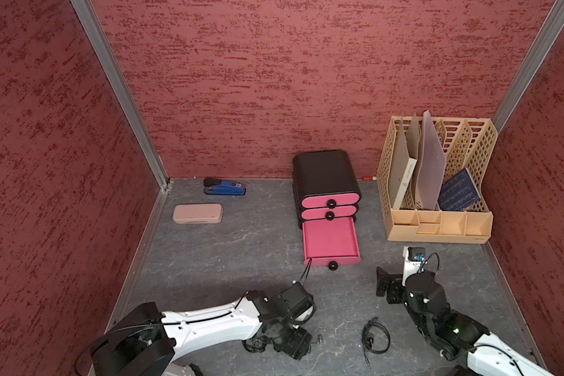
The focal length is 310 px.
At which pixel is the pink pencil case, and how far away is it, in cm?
(182, 213), 110.4 cm
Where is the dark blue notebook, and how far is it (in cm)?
(462, 192), 103.1 cm
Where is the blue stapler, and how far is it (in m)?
(213, 186), 1.187 m
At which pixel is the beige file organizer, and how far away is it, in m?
(430, 171), 1.040 m
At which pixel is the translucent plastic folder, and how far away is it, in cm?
(430, 169), 104.9 cm
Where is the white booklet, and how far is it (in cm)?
(411, 164), 88.0 cm
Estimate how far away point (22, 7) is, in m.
0.633
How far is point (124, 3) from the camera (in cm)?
79.4
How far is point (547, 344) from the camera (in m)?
0.859
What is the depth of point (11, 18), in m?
0.610
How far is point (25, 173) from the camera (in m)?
0.640
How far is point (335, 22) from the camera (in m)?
0.821
